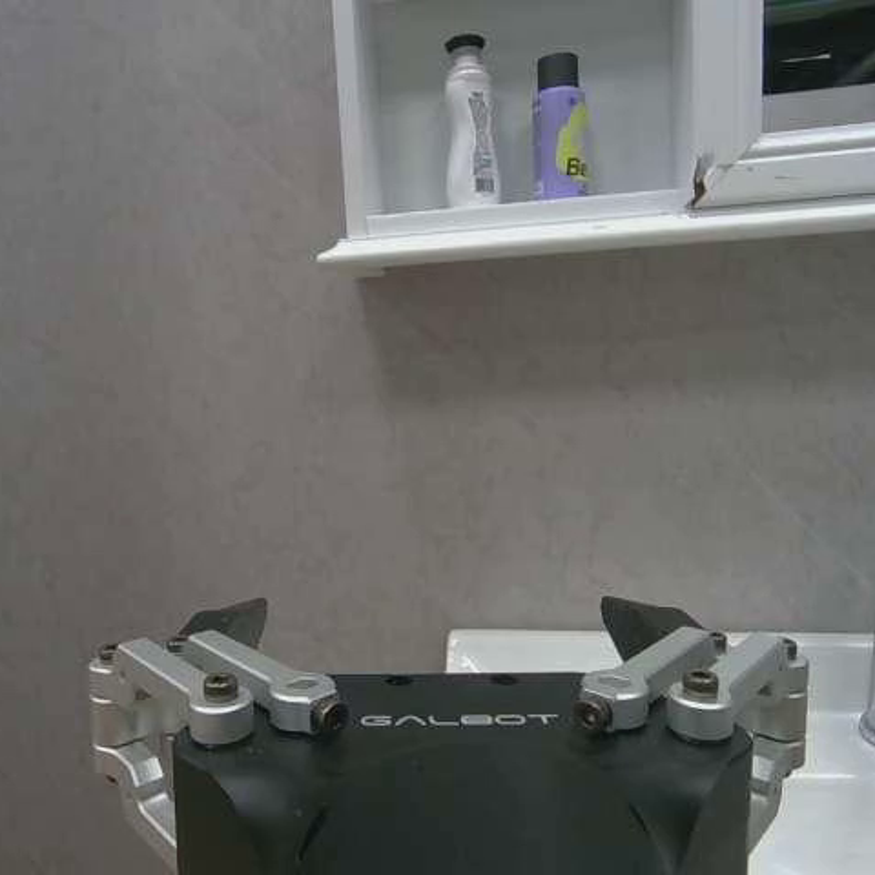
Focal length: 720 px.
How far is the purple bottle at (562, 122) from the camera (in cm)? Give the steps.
Real span ≈ 11.8 cm
Edges: (562, 53), (562, 197)
Apparent span = 197 - 53 = 144 px
Depth = focal length · real span / apparent span = 720 · 11.8 / 144 = 59.0 cm
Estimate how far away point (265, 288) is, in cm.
71.8
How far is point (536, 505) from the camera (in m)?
0.702
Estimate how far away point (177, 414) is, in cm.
75.8
